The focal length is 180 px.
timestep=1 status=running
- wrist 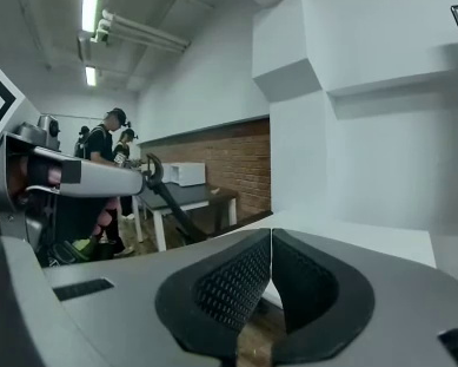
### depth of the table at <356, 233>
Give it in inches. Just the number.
26.3

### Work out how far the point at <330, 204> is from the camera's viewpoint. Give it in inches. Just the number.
34.9

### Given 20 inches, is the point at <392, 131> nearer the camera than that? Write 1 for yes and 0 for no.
0

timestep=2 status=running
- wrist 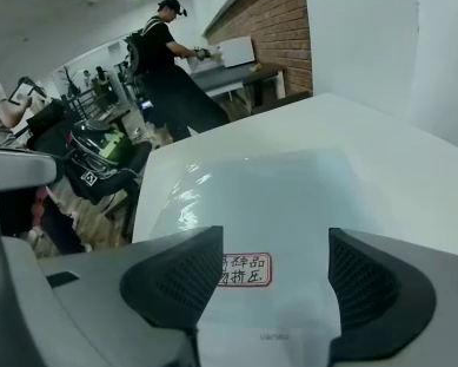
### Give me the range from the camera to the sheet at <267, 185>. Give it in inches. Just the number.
11.3

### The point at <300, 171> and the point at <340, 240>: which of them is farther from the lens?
point at <300, 171>

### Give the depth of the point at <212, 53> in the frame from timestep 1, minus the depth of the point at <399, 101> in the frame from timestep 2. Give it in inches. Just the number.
59.3

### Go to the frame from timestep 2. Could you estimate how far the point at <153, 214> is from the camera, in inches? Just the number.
12.6

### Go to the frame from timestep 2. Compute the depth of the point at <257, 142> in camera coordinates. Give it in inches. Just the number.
15.2

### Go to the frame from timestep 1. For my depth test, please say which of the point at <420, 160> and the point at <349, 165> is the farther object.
point at <349, 165>

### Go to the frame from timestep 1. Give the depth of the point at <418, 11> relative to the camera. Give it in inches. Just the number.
10.5

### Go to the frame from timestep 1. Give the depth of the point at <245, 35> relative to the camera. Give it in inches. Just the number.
51.6

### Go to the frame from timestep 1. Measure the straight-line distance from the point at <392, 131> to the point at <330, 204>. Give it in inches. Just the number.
21.2

